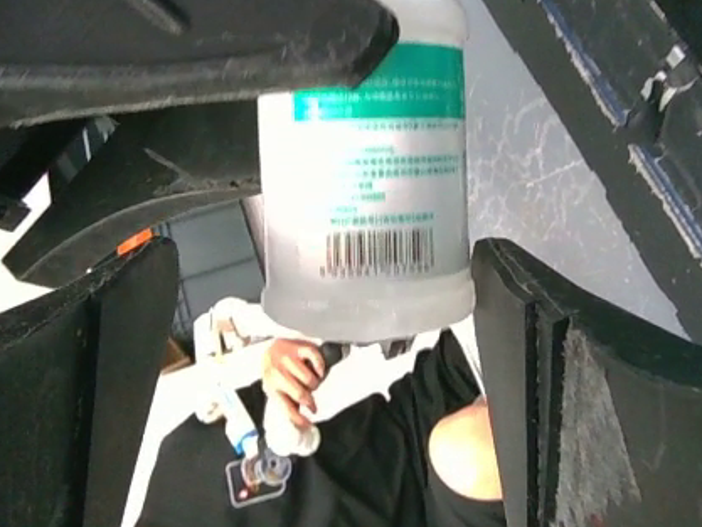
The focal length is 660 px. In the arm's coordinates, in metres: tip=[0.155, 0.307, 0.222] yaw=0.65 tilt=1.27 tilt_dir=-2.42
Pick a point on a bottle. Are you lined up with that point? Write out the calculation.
Bottle: at (364, 164)
Going straight down, the gripper lands: right of the image
Gap right in the image ≈ 0.005 m, ignoring height (the point only appears left of the landing spot because of the viewpoint)
Gap up in the image ≈ 0.034 m
Image right, in the arm's axes = (cos(yaw), sin(yaw)) = (cos(0.65), sin(0.65)) = (0.796, 0.605)
Image up, in the arm's axes = (-sin(yaw), cos(yaw)) = (-0.605, 0.796)
Move = gap right · image right + gap up · image up = 0.005 · (0.796, 0.605) + 0.034 · (-0.605, 0.796) = (-0.017, 0.030) m
New position = tip + move = (0.155, 0.307) + (-0.017, 0.030) = (0.138, 0.337) m
Length of the move = √((-0.017)² + 0.030²) = 0.034 m
Lined up (within 0.02 m)? 0.034 ≥ 0.02, so no
